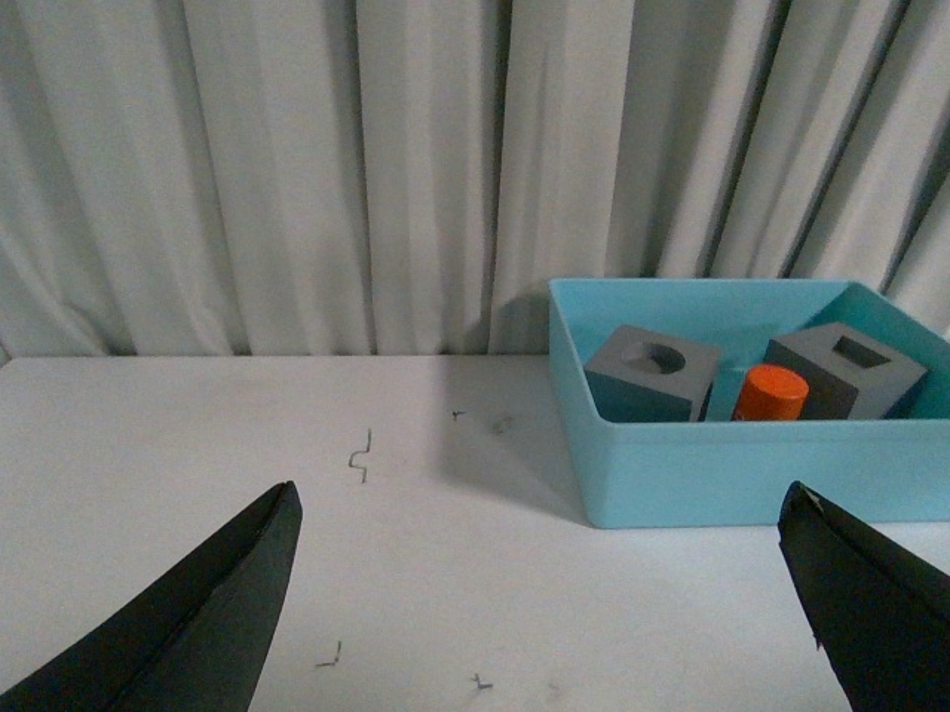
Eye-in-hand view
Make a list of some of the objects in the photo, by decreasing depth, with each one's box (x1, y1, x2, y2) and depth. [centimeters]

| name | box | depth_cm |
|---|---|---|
| gray block with hole | [764, 322, 926, 420] | 47.1 |
| gray block with hole | [585, 325, 720, 423] | 46.0 |
| orange cylinder | [732, 365, 809, 421] | 43.7 |

